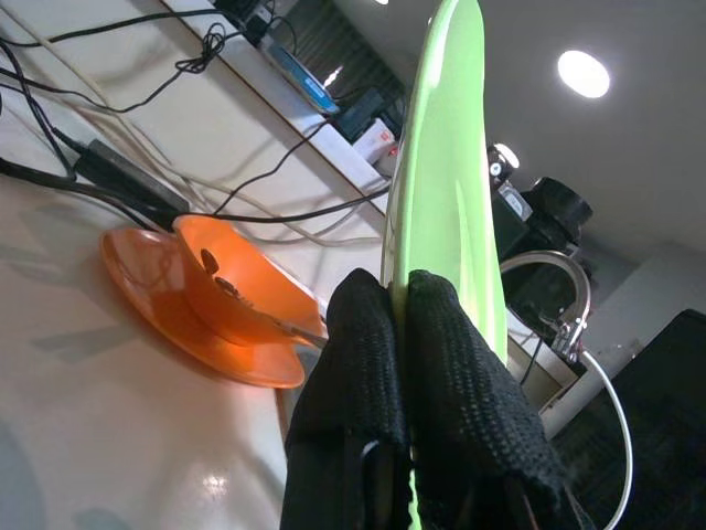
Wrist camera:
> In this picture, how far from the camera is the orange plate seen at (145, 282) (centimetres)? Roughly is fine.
39 cm
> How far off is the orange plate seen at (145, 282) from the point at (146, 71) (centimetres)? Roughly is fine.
30 cm
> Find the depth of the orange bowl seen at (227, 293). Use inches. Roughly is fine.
14 in
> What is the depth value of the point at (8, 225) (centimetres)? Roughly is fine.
32 cm
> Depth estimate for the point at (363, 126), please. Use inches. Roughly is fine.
27 in
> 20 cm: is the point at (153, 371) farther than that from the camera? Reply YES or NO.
YES
